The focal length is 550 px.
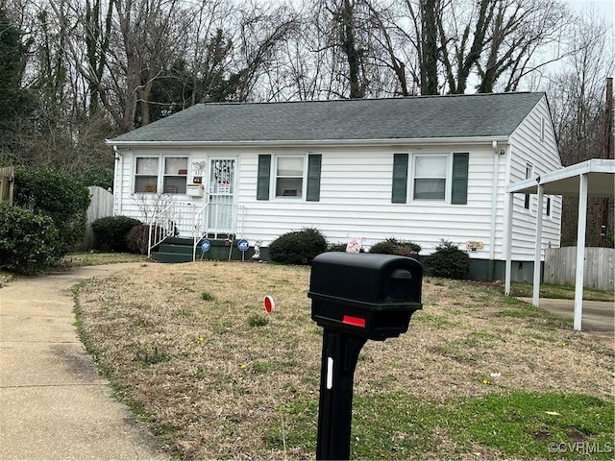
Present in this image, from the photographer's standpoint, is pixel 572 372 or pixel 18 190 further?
pixel 18 190

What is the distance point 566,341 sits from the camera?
6211 millimetres

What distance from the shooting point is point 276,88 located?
94.9 feet

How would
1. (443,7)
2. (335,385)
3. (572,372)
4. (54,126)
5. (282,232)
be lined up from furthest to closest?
(443,7), (54,126), (282,232), (572,372), (335,385)

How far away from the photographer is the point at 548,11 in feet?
84.8

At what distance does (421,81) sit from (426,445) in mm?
25608

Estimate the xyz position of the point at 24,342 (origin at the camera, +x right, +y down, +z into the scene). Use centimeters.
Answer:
(-266, 105, 519)

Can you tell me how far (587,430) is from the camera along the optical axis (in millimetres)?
3482

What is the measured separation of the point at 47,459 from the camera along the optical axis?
2.88 metres

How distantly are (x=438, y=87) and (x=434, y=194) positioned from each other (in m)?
15.8

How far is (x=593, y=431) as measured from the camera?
3.47 meters

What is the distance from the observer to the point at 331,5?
85.5 ft

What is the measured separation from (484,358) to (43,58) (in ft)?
82.9

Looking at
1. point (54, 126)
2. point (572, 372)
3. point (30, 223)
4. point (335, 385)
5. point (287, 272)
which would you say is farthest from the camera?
point (54, 126)

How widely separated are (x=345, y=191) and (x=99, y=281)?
6972 mm

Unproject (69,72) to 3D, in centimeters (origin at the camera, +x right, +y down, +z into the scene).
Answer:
(-1102, -733, 2562)

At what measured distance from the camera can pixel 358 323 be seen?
6.79 feet

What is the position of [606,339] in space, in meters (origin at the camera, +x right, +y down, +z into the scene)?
(3.58, 1.30, 6.61)

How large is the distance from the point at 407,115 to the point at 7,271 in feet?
33.8

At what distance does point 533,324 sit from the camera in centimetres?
723

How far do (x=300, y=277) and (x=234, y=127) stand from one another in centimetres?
672

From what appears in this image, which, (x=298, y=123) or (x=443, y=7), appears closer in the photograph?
(x=298, y=123)

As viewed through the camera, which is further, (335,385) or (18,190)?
(18,190)
